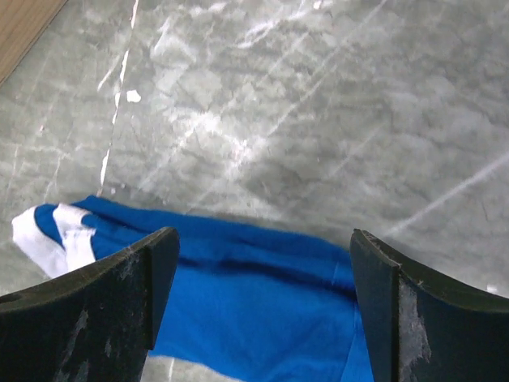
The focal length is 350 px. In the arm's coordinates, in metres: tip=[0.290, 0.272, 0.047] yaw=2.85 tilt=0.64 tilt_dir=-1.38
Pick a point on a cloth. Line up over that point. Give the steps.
Cloth: at (263, 322)
Spot straight below the gripper: (289, 210)
Offset right in the picture ≈ -0.007 m
Offset up in the picture ≈ -0.056 m
Picture right, in the arm's axes = (cos(yaw), sin(yaw)) = (cos(2.85), sin(2.85)) = (-0.958, 0.287)
Picture up, in the arm's axes = (-sin(yaw), cos(yaw)) = (-0.287, -0.958)
Move = offset right × picture right + offset up × picture up = -0.007 × (-0.958, 0.287) + (-0.056) × (-0.287, -0.958) = (0.023, 0.052) m
New position = tip + move = (0.290, 0.272) + (0.023, 0.052) = (0.313, 0.324) m
Length of the move = √(0.023² + 0.052²) = 0.057 m
Already lined up (within 0.02 m)? 0.057 ≥ 0.02, so no
